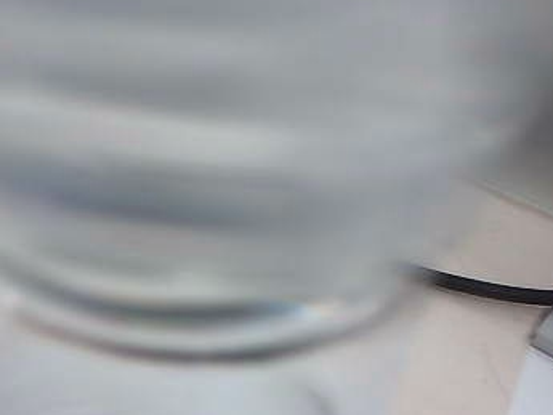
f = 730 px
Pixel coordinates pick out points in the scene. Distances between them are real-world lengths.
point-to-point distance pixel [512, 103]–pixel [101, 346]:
24 cm
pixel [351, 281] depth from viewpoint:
32 cm
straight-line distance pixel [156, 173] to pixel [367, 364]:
12 cm
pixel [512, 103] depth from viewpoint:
38 cm
